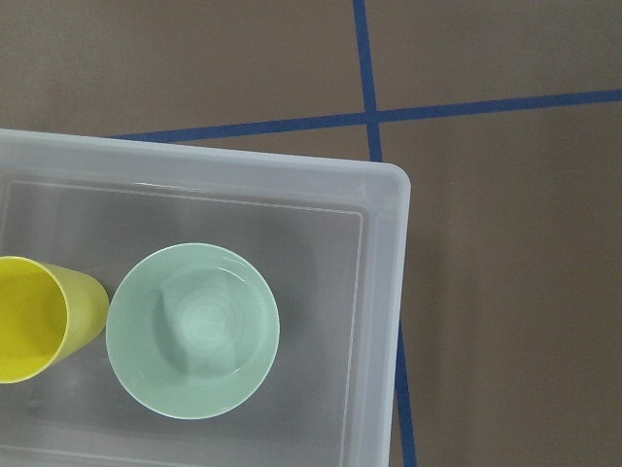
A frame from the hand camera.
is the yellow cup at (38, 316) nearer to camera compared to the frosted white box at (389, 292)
nope

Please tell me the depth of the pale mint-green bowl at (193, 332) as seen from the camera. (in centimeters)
35.8 centimeters or so.

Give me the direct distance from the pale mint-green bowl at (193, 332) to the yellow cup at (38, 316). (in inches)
Straight line: 4.6 inches.

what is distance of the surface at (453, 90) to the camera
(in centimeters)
37.4 centimeters or so.

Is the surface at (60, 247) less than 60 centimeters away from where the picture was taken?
yep

